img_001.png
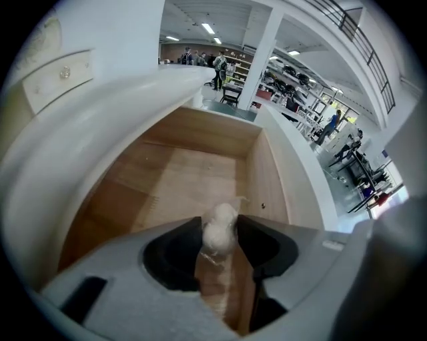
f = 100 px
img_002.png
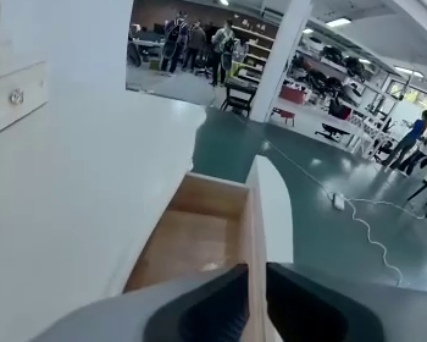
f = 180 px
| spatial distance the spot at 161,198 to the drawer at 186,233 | 14.8 centimeters |
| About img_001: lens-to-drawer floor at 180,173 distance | 17.6 centimeters |
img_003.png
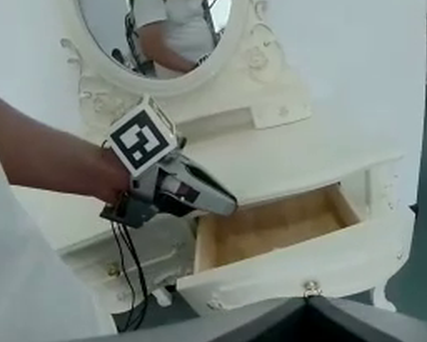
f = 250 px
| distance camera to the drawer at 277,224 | 59.0 centimeters |
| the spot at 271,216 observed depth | 62.7 centimeters |
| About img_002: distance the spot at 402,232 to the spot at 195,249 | 237.6 centimeters |
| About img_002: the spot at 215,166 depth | 171.9 centimeters |
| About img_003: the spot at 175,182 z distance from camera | 35.2 centimeters |
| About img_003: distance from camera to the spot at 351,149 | 49.4 centimeters |
